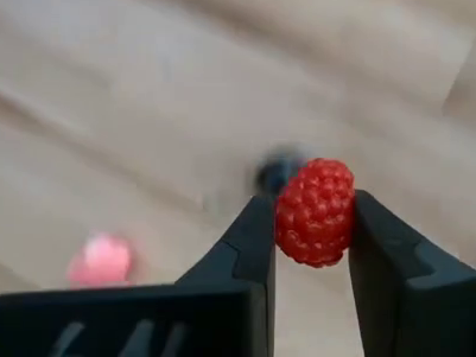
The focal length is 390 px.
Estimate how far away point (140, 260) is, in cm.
21.5
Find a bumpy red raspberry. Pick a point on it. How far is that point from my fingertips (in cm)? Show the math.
Where the fingertips would meet: pixel (316, 210), depth ≈ 10.9 cm
Bumpy red raspberry: pixel (313, 212), depth ≈ 9.7 cm
Forward = object depth − fingertip depth = 9.7 − 10.9 = -1.2 cm
Right of the fingertips ≈ -0.2 cm
Down from the fingertips ≈ -0.1 cm
Distance = √(forward² + right² + down²) = √((-1.2)² + (-0.2)² + (-0.1)²) = 1.2 cm
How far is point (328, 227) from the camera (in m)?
0.10
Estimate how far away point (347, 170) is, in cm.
10.6
